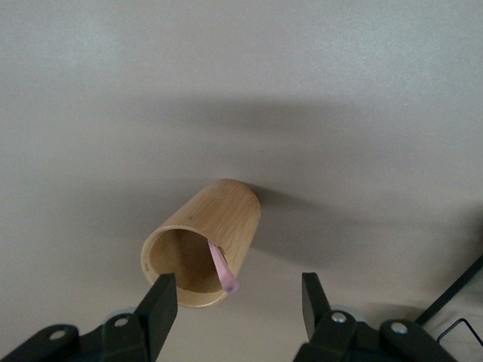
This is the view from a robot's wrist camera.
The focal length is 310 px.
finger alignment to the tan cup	0.02 m to the left, then 0.01 m up
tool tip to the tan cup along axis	0.13 m
